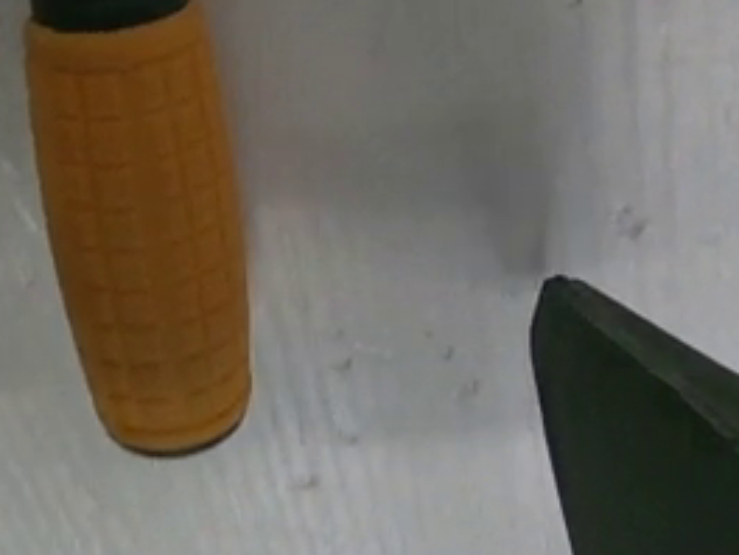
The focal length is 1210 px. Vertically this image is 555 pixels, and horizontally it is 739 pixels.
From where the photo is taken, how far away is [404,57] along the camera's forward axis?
0.139m

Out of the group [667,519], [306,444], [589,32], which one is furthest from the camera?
[306,444]

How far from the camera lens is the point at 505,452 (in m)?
0.177

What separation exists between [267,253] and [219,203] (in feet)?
0.073

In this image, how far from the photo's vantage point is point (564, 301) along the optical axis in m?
0.141

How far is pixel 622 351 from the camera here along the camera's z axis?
119mm

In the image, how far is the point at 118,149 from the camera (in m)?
0.123

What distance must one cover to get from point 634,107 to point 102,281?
0.065 metres

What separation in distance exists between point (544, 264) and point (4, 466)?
0.082m

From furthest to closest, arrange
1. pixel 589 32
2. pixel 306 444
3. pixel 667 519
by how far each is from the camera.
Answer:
pixel 306 444 > pixel 589 32 > pixel 667 519

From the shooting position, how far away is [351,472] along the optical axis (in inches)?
6.98

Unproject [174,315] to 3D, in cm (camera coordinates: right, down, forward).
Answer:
(-2.2, 0.4, 13.4)

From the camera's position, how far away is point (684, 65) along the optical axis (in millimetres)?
143

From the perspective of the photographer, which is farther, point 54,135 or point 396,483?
point 396,483

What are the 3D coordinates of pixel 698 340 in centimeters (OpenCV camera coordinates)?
(4.3, 0.8, 16.7)

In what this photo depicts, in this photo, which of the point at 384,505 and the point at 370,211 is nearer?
the point at 370,211

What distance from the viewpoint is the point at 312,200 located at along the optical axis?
15.0 cm

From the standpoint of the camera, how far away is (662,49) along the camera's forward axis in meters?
0.141

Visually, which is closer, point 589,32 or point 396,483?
point 589,32

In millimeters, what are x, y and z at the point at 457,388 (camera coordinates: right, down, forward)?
(12, 15, 169)

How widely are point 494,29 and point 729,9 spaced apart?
0.087 ft
